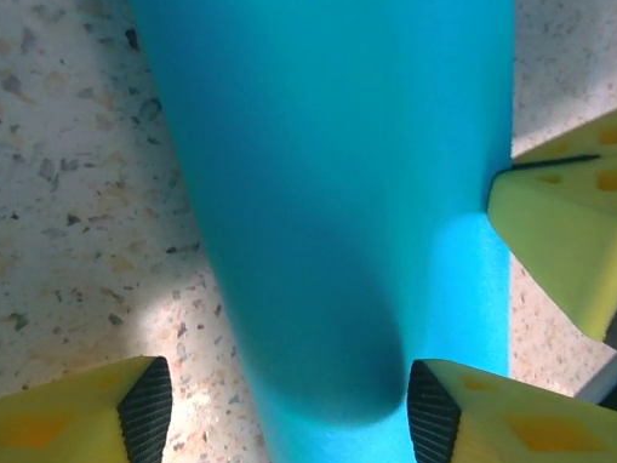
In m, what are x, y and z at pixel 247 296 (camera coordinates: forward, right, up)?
(0.087, -0.011, -0.012)

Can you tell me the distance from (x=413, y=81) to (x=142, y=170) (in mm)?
51

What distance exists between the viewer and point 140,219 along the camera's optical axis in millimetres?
88

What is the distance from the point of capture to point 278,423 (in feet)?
0.345

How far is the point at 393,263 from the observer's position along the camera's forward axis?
0.093 meters

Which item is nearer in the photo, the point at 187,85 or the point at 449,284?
the point at 187,85

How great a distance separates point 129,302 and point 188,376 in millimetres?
26

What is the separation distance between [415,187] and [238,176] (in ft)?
0.112

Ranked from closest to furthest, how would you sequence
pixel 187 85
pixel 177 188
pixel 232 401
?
1. pixel 187 85
2. pixel 177 188
3. pixel 232 401

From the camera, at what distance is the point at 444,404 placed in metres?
0.077

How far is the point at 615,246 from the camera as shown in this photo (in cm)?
9.4

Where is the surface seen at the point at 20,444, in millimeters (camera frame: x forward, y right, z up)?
(63, -40, -29)

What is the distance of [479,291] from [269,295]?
0.054 meters

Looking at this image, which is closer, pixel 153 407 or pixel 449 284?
pixel 153 407

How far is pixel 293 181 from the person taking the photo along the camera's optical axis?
0.077 meters

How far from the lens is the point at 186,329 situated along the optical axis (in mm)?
103

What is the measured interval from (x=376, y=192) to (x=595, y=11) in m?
0.133

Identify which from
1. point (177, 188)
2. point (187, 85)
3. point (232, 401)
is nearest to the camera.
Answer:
point (187, 85)

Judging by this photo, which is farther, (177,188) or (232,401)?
(232,401)

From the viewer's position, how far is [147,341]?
0.098m

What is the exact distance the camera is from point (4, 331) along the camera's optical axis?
0.261 feet

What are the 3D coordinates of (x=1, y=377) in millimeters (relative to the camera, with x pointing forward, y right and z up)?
(82, -55, -26)
